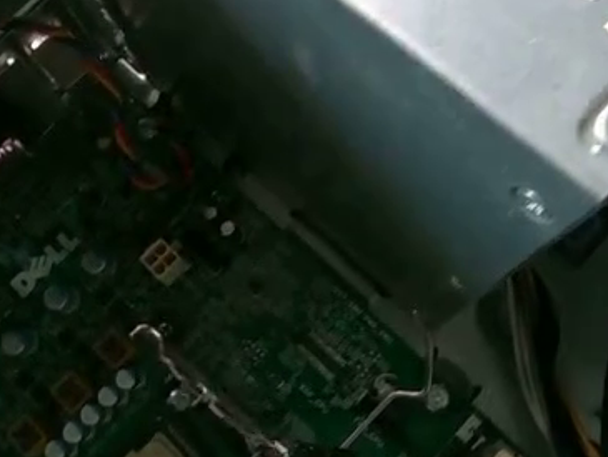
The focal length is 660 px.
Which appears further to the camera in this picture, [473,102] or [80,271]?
[80,271]

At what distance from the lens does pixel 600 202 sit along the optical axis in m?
0.07

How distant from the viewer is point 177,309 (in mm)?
214

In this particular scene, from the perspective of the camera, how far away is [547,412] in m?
0.19

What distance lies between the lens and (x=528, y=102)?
0.08 m

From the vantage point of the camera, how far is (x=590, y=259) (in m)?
0.22

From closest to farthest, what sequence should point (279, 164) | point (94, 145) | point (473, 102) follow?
point (473, 102), point (279, 164), point (94, 145)

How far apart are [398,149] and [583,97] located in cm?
3.6

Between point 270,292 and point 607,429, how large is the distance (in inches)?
4.18

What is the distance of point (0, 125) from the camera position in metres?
0.18

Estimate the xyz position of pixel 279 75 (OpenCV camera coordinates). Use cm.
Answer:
(-0.5, -2.9, 12.6)

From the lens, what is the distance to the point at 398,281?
0.20m

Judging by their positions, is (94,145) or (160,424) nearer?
(160,424)

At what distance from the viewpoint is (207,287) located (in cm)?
21.5

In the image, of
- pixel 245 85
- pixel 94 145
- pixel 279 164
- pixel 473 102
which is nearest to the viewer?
pixel 473 102

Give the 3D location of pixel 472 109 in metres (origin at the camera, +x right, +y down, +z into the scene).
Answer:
(0.020, -0.014, 0.078)

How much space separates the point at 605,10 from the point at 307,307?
0.15m

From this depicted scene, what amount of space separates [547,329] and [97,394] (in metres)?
0.14

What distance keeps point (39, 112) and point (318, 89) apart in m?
0.13

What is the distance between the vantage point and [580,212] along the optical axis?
0.257 ft

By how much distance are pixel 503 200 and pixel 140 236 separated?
6.01 inches

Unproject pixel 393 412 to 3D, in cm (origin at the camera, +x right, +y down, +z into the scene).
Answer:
(2.7, 5.6, 20.4)

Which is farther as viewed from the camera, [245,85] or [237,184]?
[237,184]
